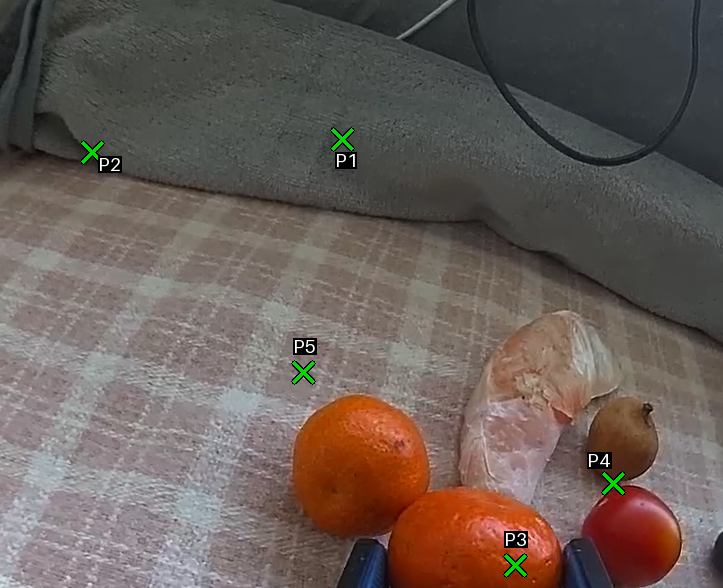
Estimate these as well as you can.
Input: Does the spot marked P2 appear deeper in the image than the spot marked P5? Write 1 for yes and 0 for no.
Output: 1
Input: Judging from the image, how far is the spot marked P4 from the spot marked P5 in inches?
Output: Straight line: 4.6 in.
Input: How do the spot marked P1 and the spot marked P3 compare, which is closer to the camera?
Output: Pretty sure it's the spot marked P3.
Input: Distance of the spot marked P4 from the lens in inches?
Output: 6.7 in, roughly.
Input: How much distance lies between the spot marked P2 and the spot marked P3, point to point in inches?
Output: I get 9.3 in.
